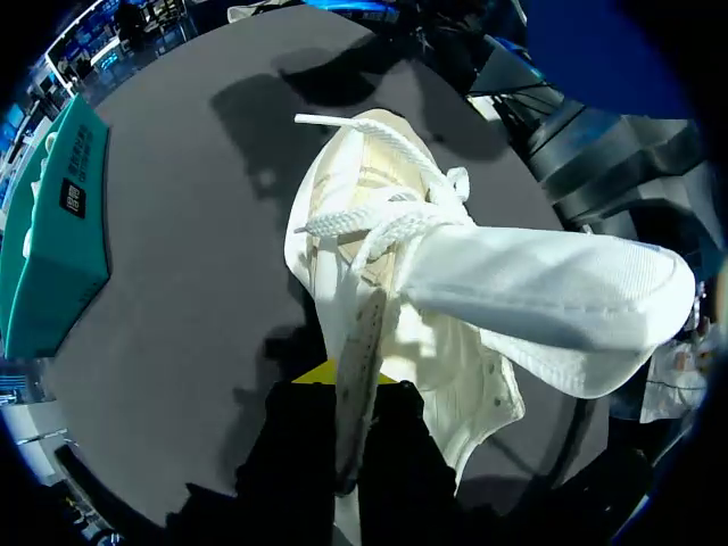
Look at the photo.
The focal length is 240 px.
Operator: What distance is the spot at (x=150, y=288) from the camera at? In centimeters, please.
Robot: 19.2
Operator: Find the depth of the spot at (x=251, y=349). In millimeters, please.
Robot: 199
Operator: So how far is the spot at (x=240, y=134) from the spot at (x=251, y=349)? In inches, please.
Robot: 9.9
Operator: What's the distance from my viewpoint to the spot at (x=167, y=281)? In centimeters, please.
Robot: 19.7
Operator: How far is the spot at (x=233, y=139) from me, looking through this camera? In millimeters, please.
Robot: 237
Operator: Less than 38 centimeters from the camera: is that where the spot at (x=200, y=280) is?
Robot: Yes
